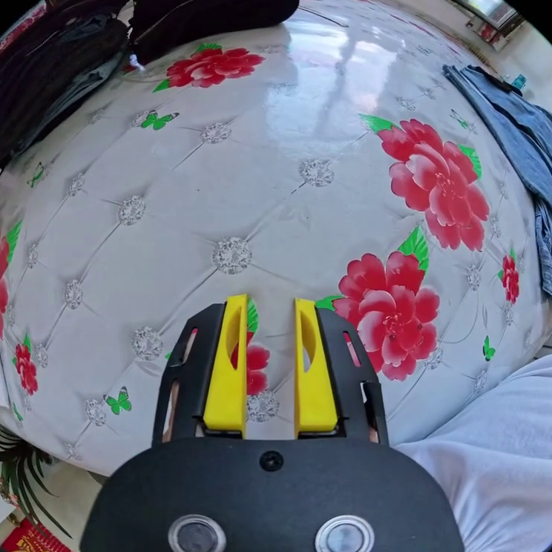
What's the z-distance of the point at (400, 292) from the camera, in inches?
6.7 in.
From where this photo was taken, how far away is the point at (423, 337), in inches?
6.6 in.
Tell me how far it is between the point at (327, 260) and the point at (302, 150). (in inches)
4.4 in.
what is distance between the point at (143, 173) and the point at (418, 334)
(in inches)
12.3 in.
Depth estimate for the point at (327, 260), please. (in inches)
6.7 in.
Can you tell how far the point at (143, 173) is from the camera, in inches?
6.8 in.
